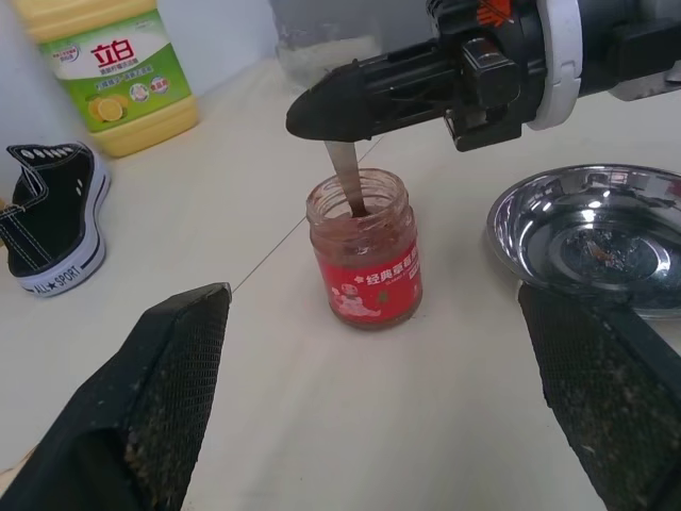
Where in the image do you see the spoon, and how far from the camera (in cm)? 347,175, 20.8 centimetres
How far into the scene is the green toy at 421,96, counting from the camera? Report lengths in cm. green toy not found
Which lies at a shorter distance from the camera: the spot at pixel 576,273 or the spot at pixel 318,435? spot at pixel 318,435
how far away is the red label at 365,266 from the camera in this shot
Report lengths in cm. 21.0
